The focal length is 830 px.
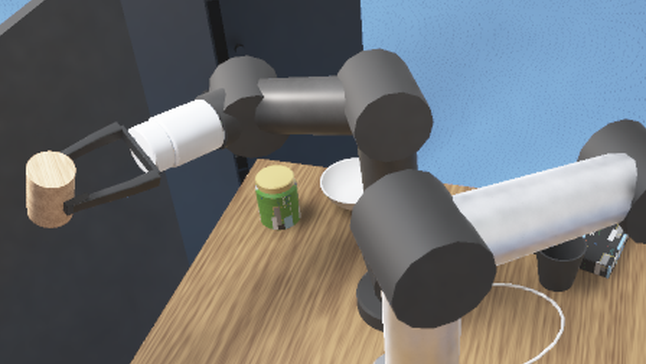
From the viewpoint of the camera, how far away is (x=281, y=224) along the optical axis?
1.489 meters

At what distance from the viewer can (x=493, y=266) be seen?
0.726 metres

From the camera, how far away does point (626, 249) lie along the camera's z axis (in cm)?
138.8

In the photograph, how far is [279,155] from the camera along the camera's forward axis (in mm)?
2626

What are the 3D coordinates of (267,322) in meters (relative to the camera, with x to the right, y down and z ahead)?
(-0.087, 0.223, 1.330)

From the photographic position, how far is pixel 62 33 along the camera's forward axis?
141.8cm

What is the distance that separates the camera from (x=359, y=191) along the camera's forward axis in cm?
156.7

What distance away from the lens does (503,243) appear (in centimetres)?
76.9

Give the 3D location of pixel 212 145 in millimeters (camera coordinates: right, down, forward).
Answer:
(-150, -50, 1183)

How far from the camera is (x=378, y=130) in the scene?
41.45 inches

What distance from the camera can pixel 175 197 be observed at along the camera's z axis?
2.452 meters

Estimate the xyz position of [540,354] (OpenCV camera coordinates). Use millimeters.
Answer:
(327, 261, 1218)
